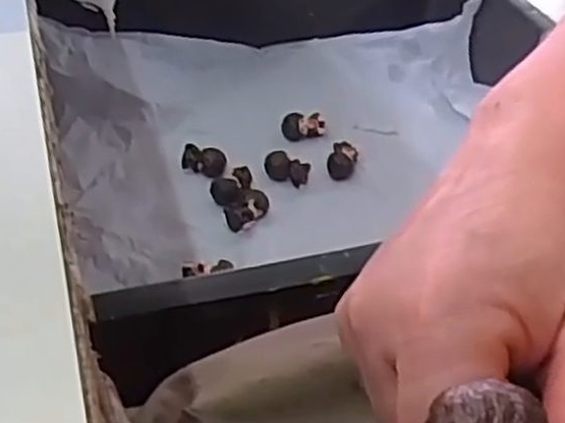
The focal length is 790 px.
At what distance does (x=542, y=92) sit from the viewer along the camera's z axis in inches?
9.42

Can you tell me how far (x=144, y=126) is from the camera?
2.325ft

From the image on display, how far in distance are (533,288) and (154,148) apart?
1.795ft

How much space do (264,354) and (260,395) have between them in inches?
1.05

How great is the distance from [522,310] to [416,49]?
62.4 centimetres

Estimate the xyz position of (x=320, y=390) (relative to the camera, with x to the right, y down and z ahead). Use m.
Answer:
(0.014, 0.069, 0.303)

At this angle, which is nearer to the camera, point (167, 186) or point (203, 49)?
point (167, 186)

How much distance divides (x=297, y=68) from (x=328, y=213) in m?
0.182

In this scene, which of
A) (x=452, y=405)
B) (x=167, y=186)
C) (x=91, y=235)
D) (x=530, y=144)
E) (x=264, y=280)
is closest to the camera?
(x=452, y=405)

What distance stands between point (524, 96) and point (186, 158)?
0.474m

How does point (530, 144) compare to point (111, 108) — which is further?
point (111, 108)

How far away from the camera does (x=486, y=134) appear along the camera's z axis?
241 millimetres

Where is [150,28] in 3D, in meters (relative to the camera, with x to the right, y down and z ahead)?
(-0.126, -0.174, 0.746)

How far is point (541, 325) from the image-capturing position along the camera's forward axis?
189mm

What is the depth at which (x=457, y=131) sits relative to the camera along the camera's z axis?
762 millimetres

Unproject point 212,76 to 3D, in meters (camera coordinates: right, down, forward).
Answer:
(-0.067, -0.128, 0.748)

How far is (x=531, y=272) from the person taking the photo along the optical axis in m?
0.191

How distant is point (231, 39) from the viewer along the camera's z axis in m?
0.781

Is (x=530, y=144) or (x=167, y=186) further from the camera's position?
(x=167, y=186)

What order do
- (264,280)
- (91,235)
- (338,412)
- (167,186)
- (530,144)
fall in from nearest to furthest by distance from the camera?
1. (530,144)
2. (338,412)
3. (264,280)
4. (91,235)
5. (167,186)

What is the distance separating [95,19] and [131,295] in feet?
1.249

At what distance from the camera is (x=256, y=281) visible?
1.417 feet

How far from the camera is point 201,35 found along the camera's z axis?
768 mm
